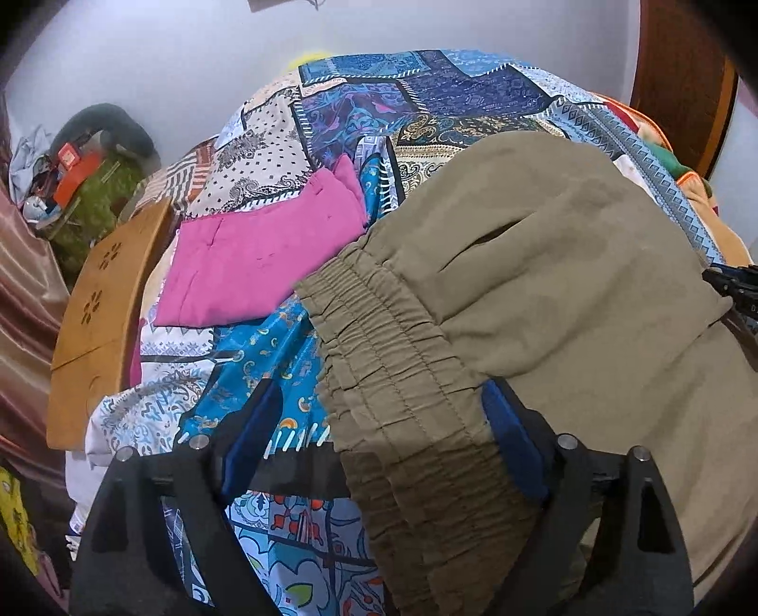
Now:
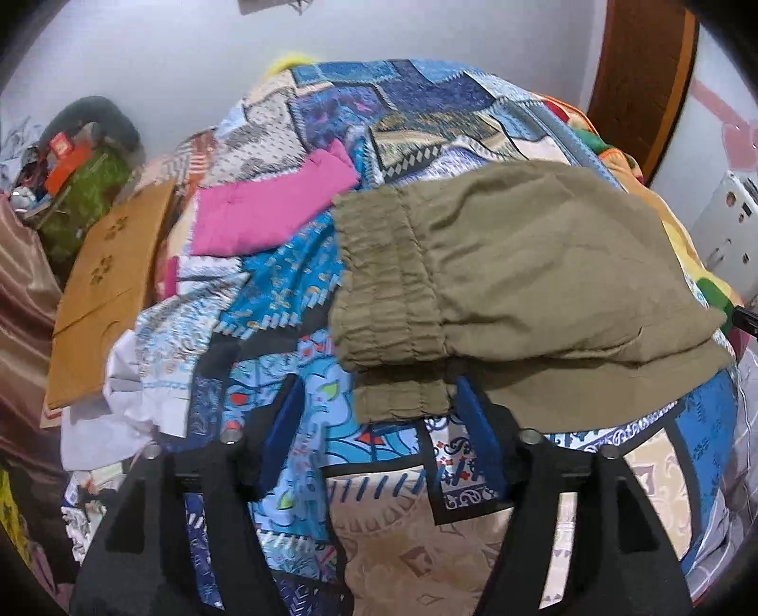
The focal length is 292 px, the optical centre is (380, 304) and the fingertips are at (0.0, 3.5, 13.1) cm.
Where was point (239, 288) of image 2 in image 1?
[206, 386]
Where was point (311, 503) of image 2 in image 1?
out of view
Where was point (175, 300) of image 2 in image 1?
[134, 393]
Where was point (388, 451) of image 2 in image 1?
out of view
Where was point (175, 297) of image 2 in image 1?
[133, 389]
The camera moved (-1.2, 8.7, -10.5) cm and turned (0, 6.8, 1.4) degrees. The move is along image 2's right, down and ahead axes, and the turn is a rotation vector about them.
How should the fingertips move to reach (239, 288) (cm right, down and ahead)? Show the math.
Same point in image 1: (206, 386)
Lens distortion: too large to triangulate
Depth ≈ 29.1 cm
Right of the camera ≈ -15.3 cm
Down from the camera ≈ -1.7 cm
Offset = (right, down, depth) - fingertips = (-15.3, -1.7, 29.1) - (0.0, 3.5, 13.1) = (-15.3, -5.2, 16.0) cm
Between the fingers? no
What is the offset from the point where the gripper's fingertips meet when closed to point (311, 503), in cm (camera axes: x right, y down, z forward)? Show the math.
Same point in image 1: out of view, so can't triangulate
Depth ≈ 15.1 cm
Right of the camera ≈ -4.4 cm
Down from the camera ≈ 12.7 cm
Offset = (right, down, depth) - fingertips = (-4.4, 12.7, 15.1) - (0.0, 3.5, 13.1) = (-4.4, 9.2, 2.0) cm
Between the fingers? no
